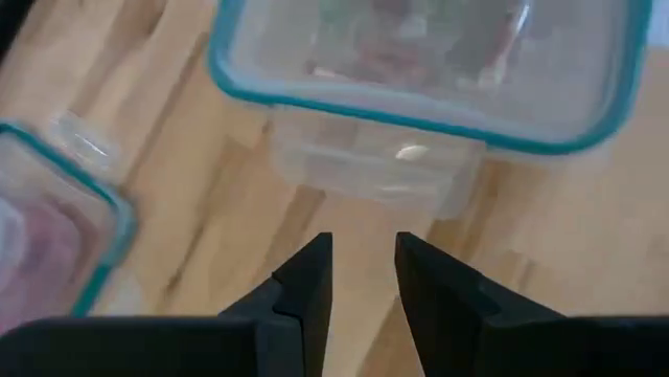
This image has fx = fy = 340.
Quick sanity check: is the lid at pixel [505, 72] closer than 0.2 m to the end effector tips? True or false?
true
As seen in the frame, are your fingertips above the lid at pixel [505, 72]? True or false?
false
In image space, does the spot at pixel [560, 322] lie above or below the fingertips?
below
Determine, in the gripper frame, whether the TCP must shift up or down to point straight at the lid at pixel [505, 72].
up
